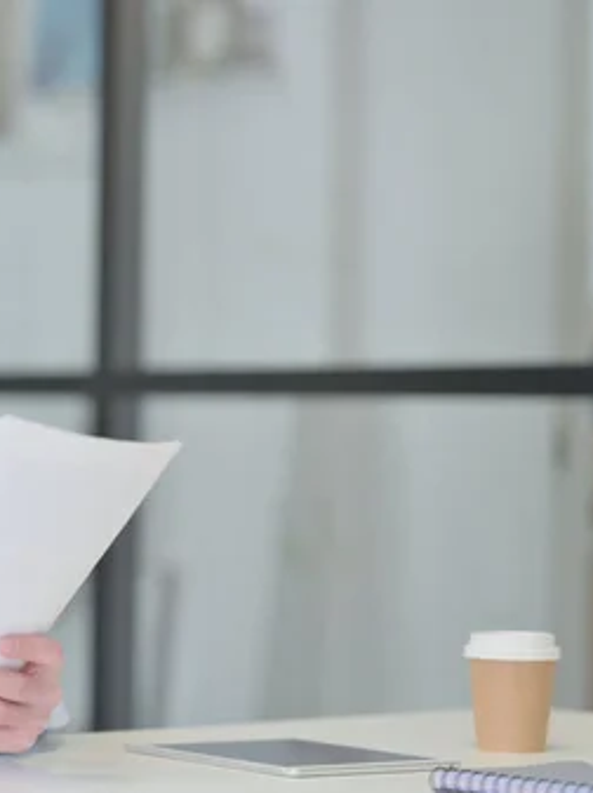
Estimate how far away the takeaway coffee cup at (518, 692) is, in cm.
316.4
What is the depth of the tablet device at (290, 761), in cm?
303.5
